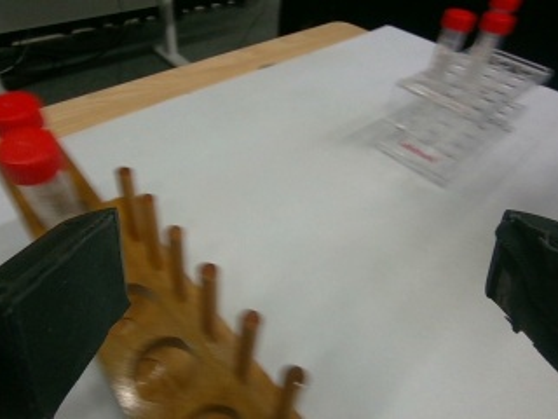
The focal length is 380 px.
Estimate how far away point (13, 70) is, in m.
1.624
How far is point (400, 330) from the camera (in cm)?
24.1
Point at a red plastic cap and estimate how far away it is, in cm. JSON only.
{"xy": [9, 109], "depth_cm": 15.0}
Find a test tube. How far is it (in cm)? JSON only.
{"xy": [27, 152], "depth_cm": 13.4}
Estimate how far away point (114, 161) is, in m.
0.335
